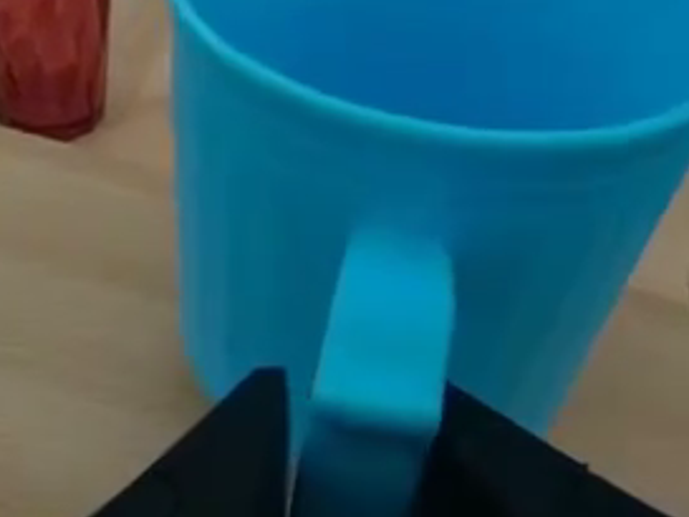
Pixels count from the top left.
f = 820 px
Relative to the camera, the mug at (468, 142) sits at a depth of 4 in.
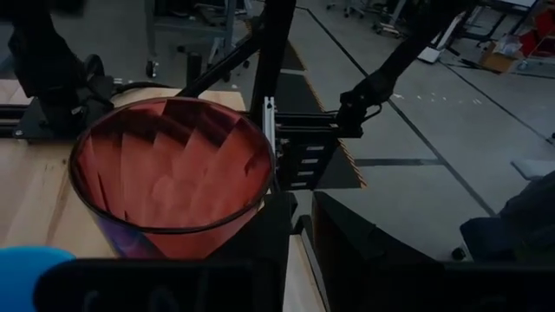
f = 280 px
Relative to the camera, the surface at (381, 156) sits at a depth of 84 in.
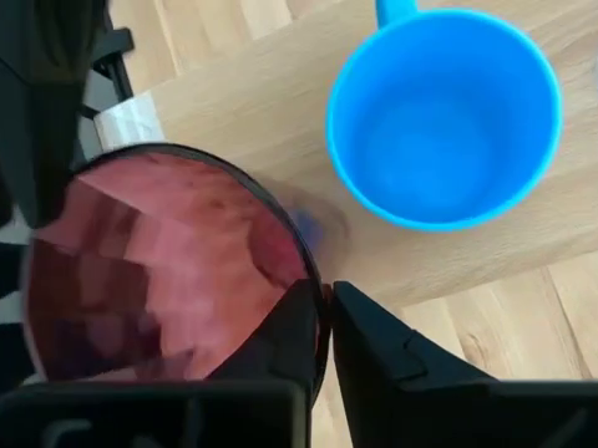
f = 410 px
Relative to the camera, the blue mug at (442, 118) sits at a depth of 9 in.
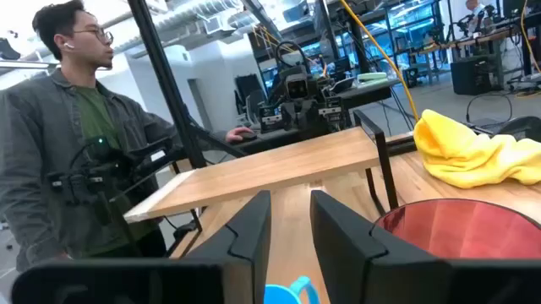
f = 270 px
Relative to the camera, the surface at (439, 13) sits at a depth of 133 in.
